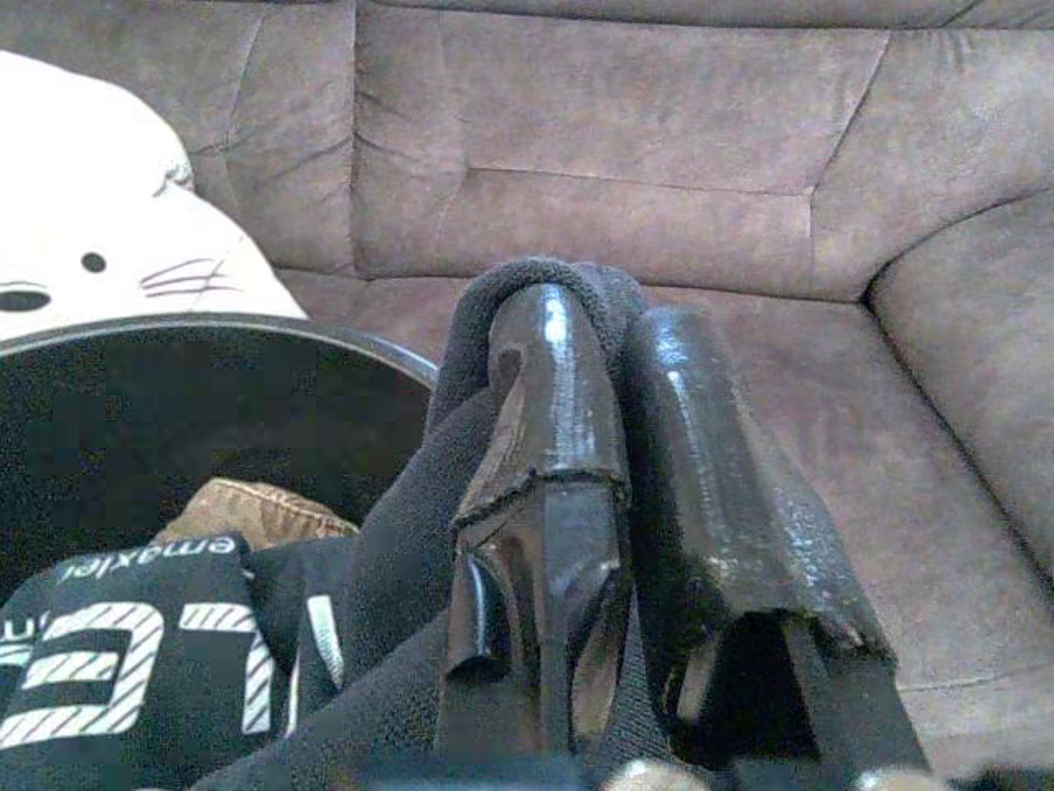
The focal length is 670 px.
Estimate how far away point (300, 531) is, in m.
0.328
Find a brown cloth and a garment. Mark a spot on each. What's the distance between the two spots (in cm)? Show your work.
Brown cloth: pixel (247, 506), depth: about 32.9 cm
Garment: pixel (389, 571), depth: about 12.4 cm
Difference across the image: about 11.5 cm
Depth difference = 32.9 - 12.4 = 20.5 cm
Straight-line distance = sqrt(difference across the image^2 + depth difference^2) = sqrt(11.5^2 + 20.5^2) = 23.5 cm
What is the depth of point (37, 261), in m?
0.534
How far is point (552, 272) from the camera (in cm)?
9.5
